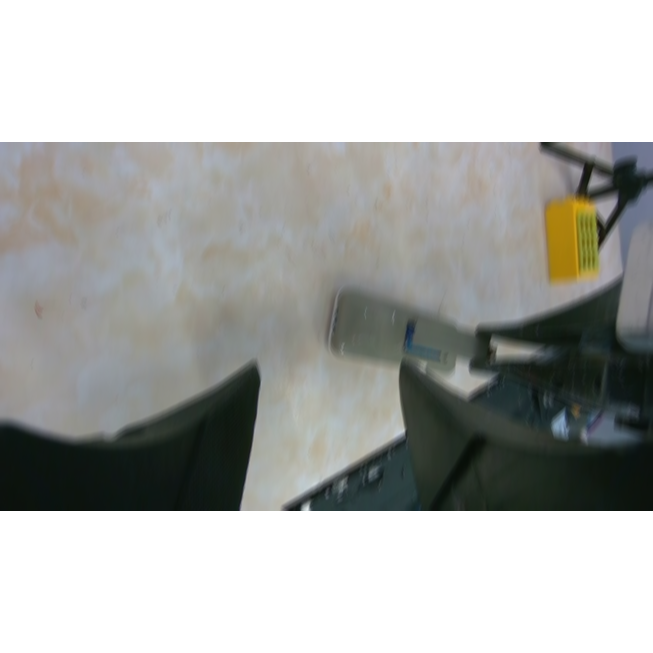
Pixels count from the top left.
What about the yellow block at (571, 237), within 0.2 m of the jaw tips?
No.
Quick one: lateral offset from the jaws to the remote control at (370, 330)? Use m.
0.03 m right.
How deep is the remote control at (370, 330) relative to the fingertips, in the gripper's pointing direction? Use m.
0.07 m.
